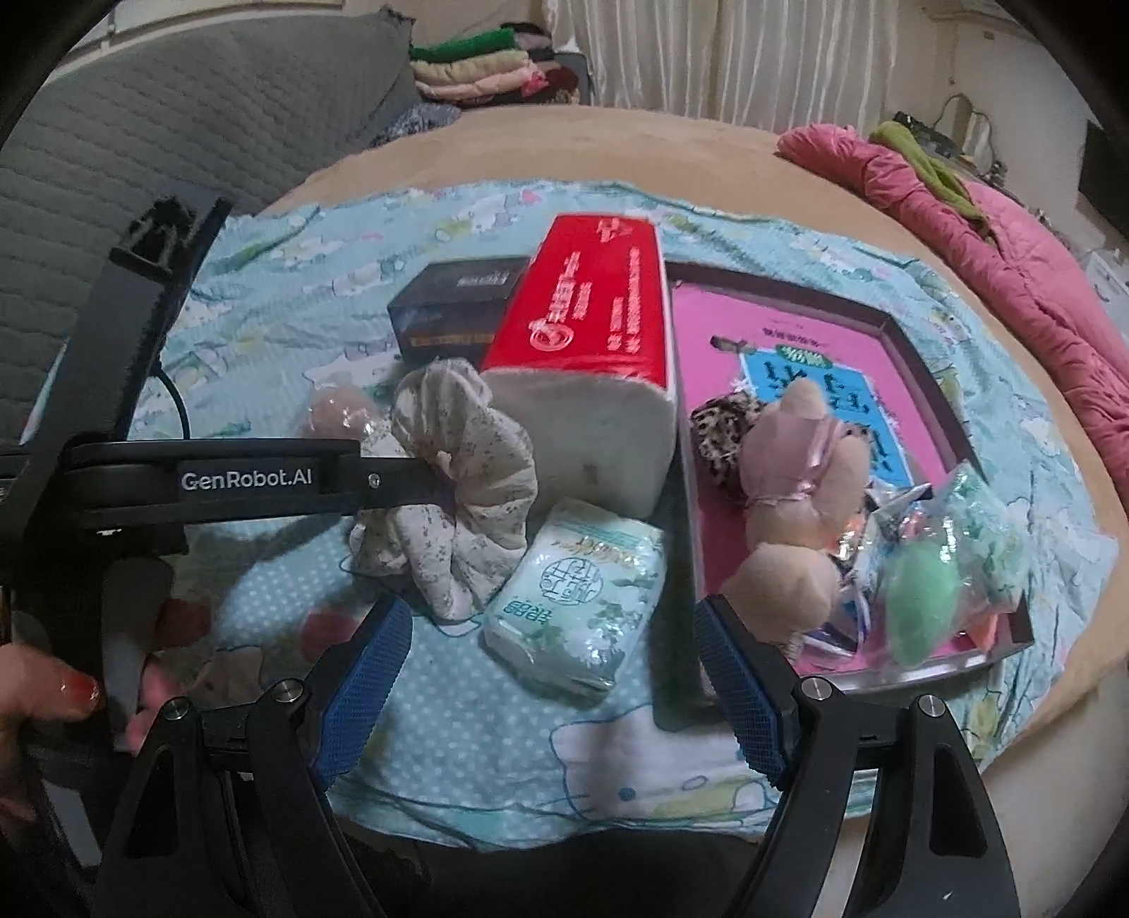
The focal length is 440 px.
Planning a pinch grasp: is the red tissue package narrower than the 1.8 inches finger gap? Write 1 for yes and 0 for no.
0

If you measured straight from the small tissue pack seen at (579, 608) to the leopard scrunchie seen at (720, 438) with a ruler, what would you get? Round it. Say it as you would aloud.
four inches

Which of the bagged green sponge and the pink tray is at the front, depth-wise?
the bagged green sponge

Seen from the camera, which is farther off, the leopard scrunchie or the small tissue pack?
the leopard scrunchie

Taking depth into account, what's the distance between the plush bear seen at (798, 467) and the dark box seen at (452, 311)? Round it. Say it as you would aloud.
eight inches

